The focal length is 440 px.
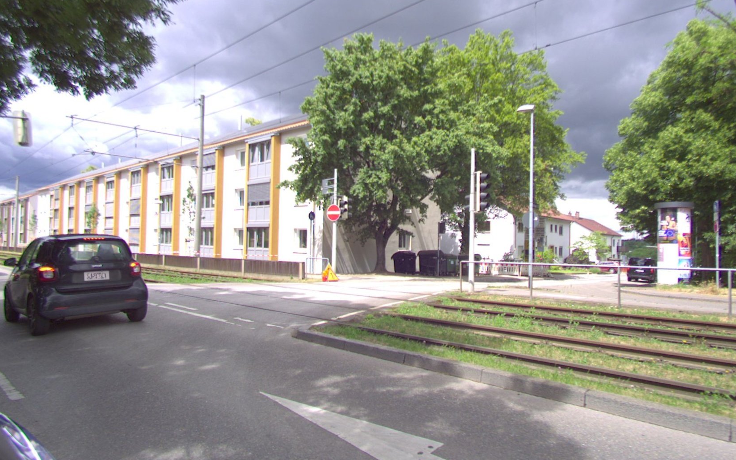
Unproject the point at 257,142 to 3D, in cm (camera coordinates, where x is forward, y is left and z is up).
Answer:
(2811, 691, 535)

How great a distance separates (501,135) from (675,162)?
11.4 meters

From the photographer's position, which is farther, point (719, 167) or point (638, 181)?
point (638, 181)

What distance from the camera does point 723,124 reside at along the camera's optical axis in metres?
21.5

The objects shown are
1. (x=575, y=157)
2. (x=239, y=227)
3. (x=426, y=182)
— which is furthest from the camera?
(x=575, y=157)

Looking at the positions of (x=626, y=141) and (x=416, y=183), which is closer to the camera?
(x=416, y=183)

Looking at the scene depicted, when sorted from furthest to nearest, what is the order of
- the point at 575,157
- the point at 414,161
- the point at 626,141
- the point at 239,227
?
the point at 575,157
the point at 239,227
the point at 626,141
the point at 414,161

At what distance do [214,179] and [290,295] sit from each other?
2280 centimetres

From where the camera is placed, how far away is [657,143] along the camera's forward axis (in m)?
22.8

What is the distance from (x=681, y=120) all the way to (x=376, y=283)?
61.3 ft

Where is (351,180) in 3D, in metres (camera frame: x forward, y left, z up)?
(21.57, 0.79, 2.32)

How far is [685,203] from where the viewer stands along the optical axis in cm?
2032

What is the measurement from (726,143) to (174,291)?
82.1 ft

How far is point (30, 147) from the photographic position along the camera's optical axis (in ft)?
55.5

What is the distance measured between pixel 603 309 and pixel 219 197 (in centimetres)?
2718

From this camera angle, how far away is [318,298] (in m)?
11.1

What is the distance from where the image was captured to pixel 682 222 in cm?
2046

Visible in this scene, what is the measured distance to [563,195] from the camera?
117 feet

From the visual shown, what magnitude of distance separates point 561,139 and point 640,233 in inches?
343

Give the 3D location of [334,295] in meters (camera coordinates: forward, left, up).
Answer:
(11.76, 0.89, -1.68)

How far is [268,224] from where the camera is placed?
26.9m

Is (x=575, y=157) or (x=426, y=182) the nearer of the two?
(x=426, y=182)

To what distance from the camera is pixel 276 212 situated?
2707 cm
